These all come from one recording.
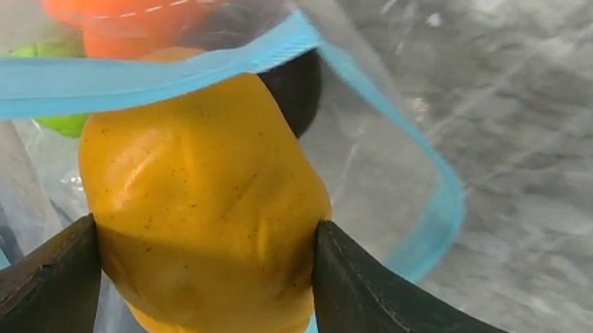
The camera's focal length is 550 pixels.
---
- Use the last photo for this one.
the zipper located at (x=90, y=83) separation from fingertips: 6 centimetres
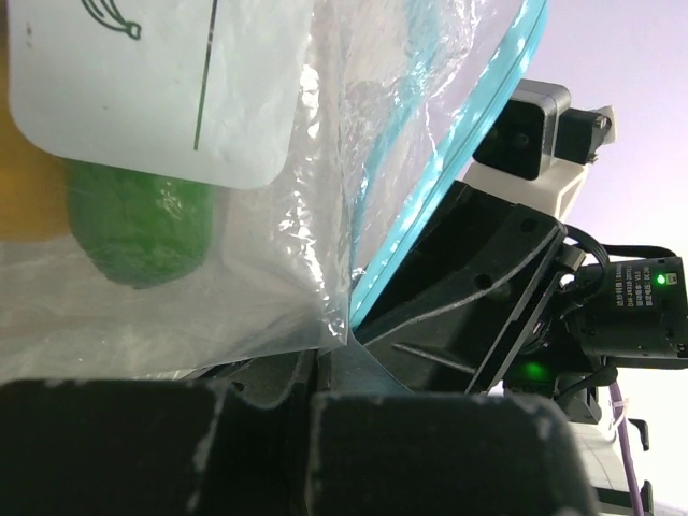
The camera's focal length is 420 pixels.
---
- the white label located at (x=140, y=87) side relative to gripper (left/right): Left
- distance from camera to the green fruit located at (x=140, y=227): 11 centimetres
